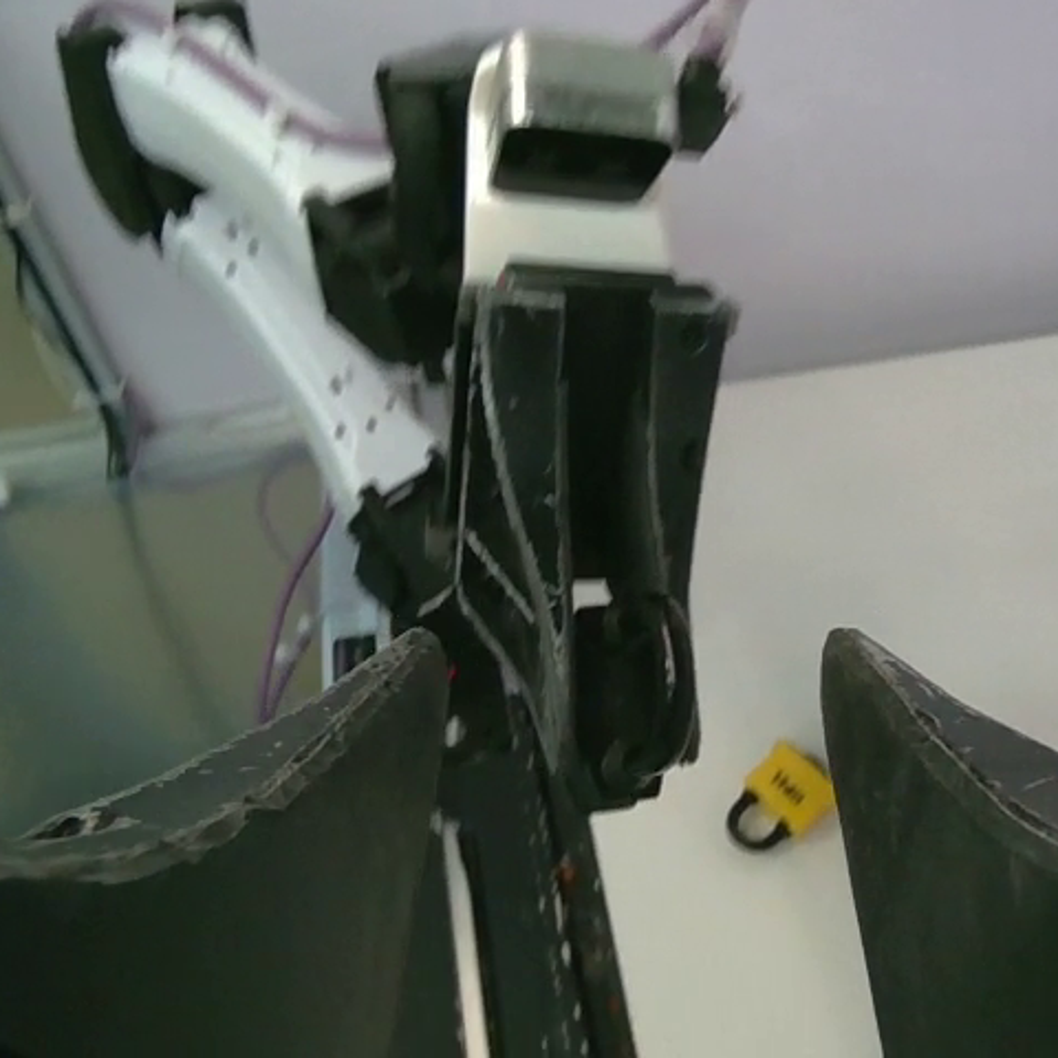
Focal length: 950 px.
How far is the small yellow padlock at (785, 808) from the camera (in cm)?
52.9
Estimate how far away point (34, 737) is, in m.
0.610
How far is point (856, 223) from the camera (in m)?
0.861
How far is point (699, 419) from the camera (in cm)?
25.8
